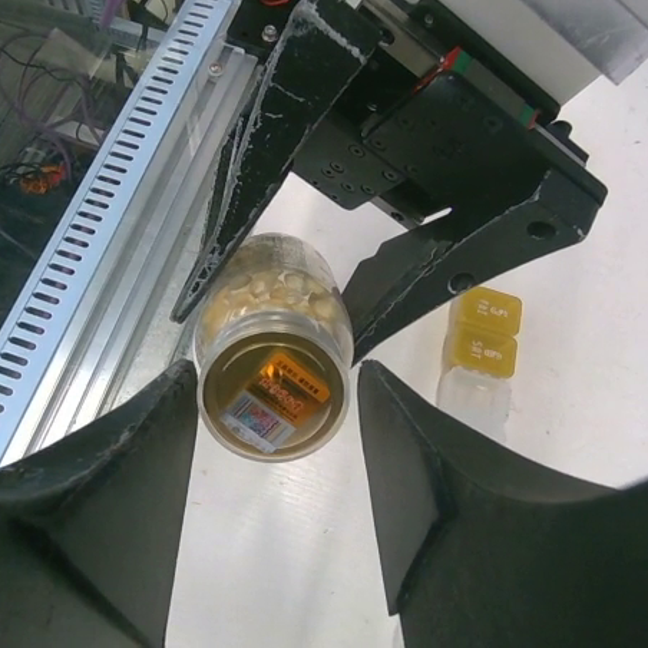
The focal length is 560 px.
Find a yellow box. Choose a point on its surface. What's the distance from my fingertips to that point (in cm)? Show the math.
Where the fingertips would meet: pixel (279, 374), depth ≈ 14.9 cm
Yellow box: pixel (485, 307), depth ≈ 36.3 cm
Forward = object depth - fingertip depth = 36.3 - 14.9 = 21.4 cm
Right of the fingertips ≈ 13.2 cm
Down from the fingertips ≈ -1.8 cm
Straight-line distance = √(forward² + right² + down²) = √(21.4² + 13.2² + (-1.8)²) = 25.2 cm
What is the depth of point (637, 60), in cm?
10.2
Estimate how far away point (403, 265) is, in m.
0.195
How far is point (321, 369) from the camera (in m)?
0.141
